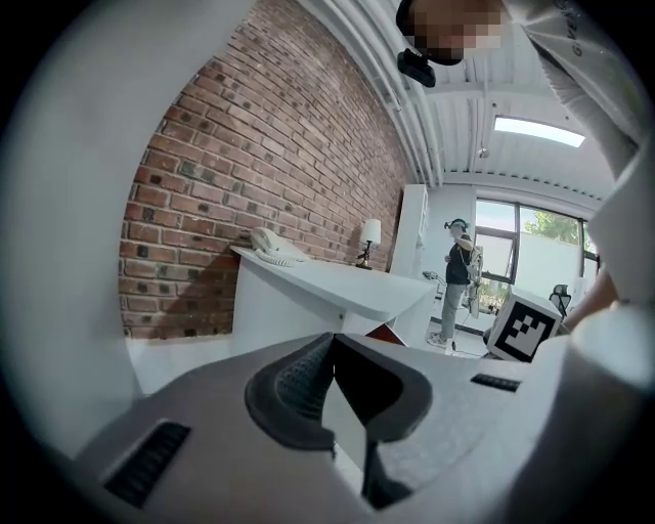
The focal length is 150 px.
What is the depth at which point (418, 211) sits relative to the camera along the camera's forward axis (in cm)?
165.3

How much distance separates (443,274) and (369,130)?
2562 mm

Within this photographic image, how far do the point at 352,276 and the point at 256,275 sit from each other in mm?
280

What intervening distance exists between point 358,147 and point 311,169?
554 mm

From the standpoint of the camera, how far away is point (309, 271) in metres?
0.353

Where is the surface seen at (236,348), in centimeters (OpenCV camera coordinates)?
(-35.5, 33.7, 49.4)

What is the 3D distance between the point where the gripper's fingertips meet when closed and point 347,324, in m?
0.110

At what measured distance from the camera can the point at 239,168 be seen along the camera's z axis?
49.1 centimetres

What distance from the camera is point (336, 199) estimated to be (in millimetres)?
937

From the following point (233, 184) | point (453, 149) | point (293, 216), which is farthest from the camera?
point (453, 149)

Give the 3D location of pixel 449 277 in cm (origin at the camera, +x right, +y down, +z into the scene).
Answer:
(141.3, 20.1, 155.0)

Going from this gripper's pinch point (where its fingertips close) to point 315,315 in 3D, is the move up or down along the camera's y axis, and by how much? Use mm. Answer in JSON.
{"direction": "down", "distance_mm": 35}

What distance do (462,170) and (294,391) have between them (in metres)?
3.783

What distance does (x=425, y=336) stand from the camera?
1.726 meters

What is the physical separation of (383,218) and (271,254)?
140.1 centimetres

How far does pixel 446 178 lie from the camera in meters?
2.388

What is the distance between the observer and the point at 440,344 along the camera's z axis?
154.1 cm

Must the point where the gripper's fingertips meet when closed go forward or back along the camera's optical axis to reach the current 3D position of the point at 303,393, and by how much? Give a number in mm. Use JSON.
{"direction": "back", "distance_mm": 39}

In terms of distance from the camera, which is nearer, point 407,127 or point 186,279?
point 186,279

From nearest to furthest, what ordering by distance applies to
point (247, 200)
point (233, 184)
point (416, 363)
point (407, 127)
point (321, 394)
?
point (416, 363) → point (321, 394) → point (233, 184) → point (247, 200) → point (407, 127)

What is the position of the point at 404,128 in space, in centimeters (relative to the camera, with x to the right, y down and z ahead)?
(90.2, -159.6, 141.2)

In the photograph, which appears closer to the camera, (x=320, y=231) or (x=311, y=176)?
(x=311, y=176)

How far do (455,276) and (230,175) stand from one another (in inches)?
83.88

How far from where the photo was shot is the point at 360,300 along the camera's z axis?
0.189 m

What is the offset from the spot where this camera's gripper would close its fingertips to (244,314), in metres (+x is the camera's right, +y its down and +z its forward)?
(-0.277, 0.117, 0.326)

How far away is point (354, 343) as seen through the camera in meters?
0.090

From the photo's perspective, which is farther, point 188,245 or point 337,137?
point 337,137
